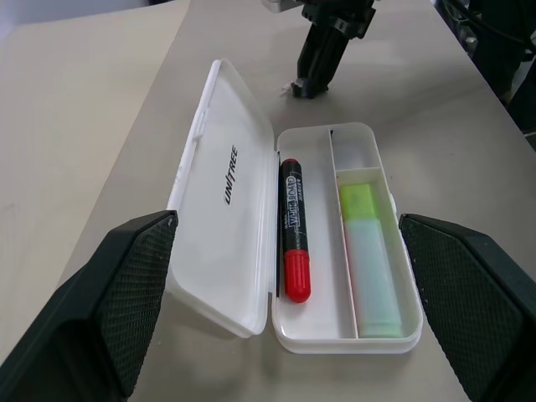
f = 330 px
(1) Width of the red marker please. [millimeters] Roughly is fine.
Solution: 18 mm
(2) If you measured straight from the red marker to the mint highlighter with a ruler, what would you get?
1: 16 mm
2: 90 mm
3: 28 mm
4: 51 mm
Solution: 4
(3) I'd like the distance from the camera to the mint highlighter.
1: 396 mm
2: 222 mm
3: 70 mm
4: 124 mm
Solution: 2
